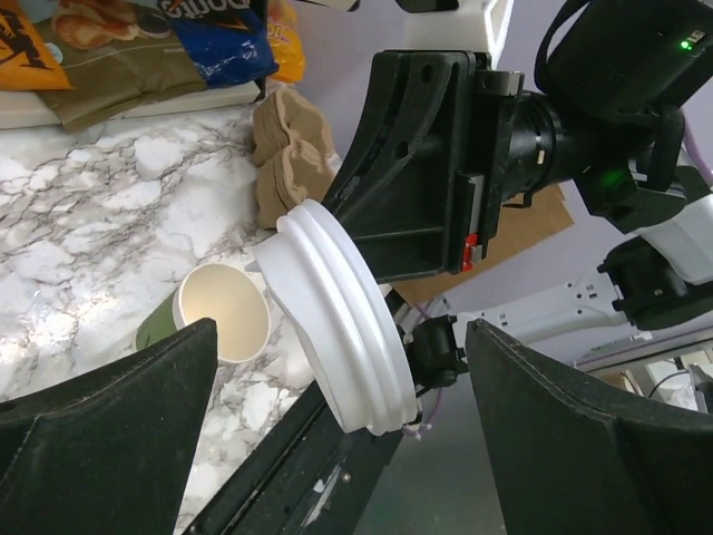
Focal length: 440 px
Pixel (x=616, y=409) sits 0.071 metres from the camera.
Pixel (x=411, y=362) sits 0.619 metres from the camera.
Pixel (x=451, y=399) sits 0.792 metres from the camera.
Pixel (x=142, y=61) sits 0.463 metres from the camera.
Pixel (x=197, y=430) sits 0.130 metres from the camera.
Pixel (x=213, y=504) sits 0.401 metres from the camera.
